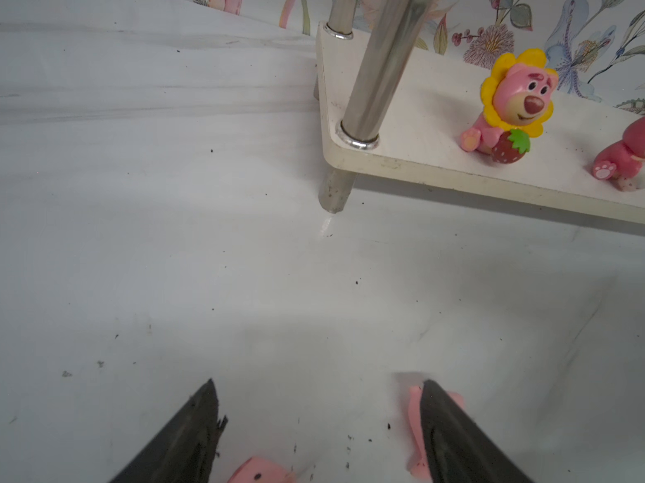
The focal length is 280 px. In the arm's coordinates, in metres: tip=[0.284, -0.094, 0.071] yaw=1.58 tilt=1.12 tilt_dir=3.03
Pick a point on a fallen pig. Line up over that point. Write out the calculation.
Fallen pig: at (261, 477)
Where the gripper would land: (287, 423)
Gap right in the image: about -0.012 m
Gap up in the image: about -0.021 m
Image right, in the arm's axes = (cos(yaw), sin(yaw)) = (cos(1.58), sin(1.58)) = (-0.009, 1.000)
Image up, in the arm's axes = (-sin(yaw), cos(yaw)) = (-1.000, -0.009)
Move = gap right * image right + gap up * image up = -0.012 * (-0.009, 1.000) + (-0.021) * (-1.000, -0.009) = (0.021, -0.012) m
Goal = tip + move = (0.284, -0.094) + (0.021, -0.012) = (0.305, -0.106) m
Length of the move = sqrt(0.021^2 + (-0.012)^2) = 0.024 m
Already lined up (within 0.02 m)? 0.024 >= 0.02, so no
